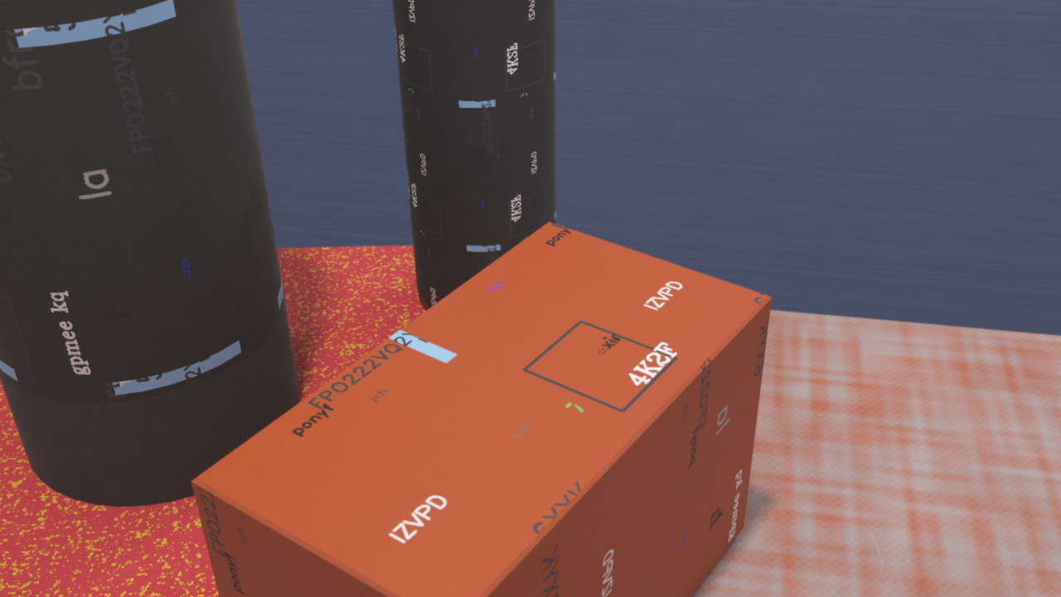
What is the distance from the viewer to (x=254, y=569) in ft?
0.761

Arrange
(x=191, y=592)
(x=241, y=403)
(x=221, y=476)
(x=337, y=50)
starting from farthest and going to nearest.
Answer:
(x=337, y=50), (x=241, y=403), (x=191, y=592), (x=221, y=476)

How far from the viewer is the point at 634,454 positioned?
241mm

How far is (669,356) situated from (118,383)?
0.512 feet

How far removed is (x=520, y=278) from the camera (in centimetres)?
29.1

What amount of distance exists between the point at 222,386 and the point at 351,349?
0.078 meters

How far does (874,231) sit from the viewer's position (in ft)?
2.531

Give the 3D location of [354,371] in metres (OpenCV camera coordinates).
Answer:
(-0.040, 0.017, 0.259)

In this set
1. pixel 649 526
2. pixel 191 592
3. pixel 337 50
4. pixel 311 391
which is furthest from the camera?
pixel 337 50

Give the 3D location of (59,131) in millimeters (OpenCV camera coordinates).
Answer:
(-113, -40, 272)

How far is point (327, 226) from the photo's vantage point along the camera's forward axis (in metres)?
0.853

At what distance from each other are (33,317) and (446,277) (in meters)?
0.144

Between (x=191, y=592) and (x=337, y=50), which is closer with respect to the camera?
(x=191, y=592)

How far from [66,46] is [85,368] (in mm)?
93

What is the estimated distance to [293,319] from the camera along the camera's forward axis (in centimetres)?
42.1

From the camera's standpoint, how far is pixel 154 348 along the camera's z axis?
1.023ft

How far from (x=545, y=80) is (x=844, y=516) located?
0.166m

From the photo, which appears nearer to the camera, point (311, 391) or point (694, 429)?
point (694, 429)

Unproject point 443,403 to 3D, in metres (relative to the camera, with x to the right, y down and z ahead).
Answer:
(-0.019, 0.023, 0.249)

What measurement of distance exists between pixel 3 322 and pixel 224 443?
71 millimetres

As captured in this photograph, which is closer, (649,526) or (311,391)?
(649,526)

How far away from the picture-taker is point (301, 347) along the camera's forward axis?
40.6 cm

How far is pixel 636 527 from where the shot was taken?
25.5 centimetres
